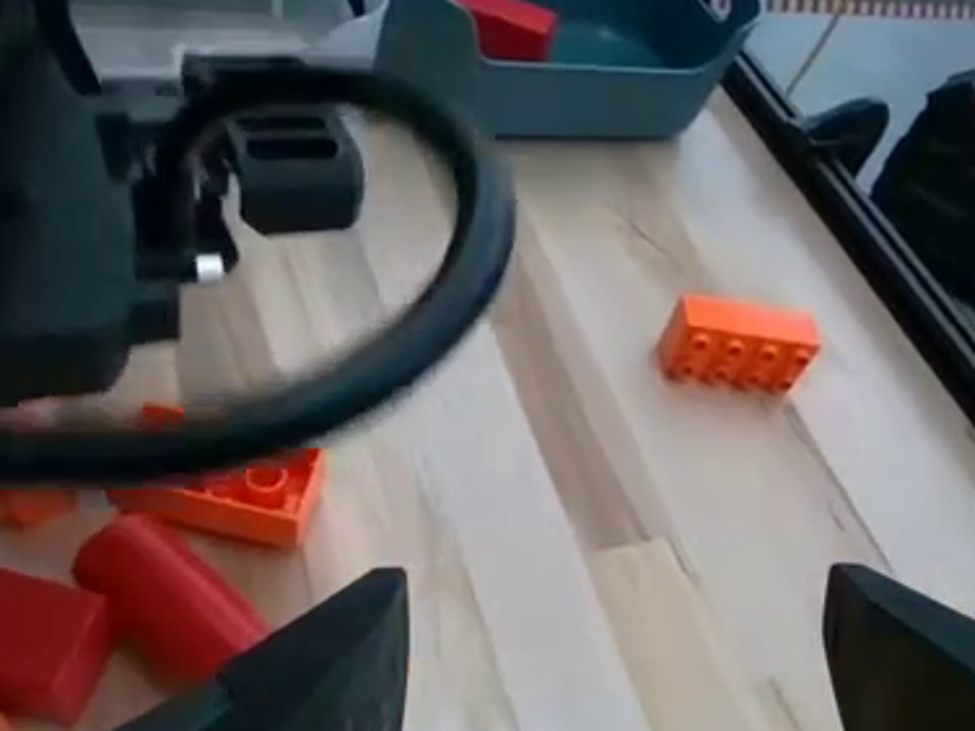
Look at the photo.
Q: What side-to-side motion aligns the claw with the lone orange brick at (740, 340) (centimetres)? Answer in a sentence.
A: I need to move sideways to line up with the lone orange brick at (740, 340), and the move is 8.2 centimetres to the right.
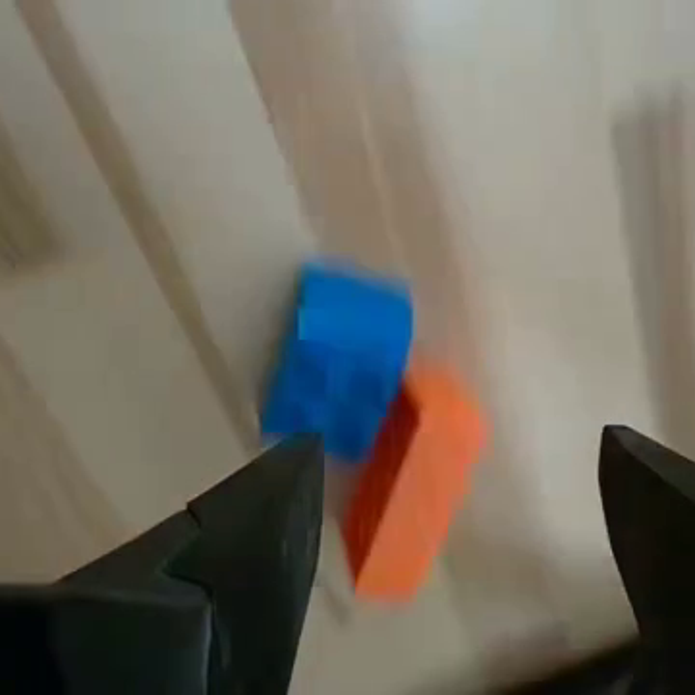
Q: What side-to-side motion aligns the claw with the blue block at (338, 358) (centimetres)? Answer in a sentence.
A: I need to move sideways to line up with the blue block at (338, 358), and the move is 2.6 centimetres to the left.
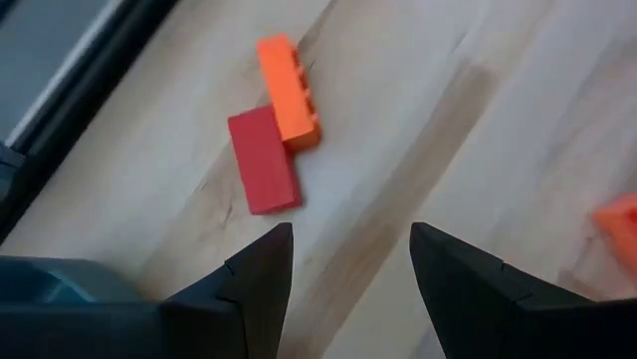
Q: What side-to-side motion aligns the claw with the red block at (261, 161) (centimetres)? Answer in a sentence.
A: I need to move sideways to line up with the red block at (261, 161), and the move is 4.5 centimetres to the left.
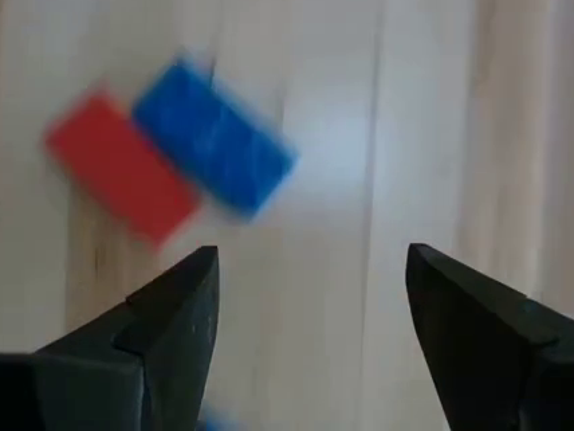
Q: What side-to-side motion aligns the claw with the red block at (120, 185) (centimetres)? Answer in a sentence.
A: I need to move sideways to line up with the red block at (120, 185), and the move is 6.9 centimetres to the left.
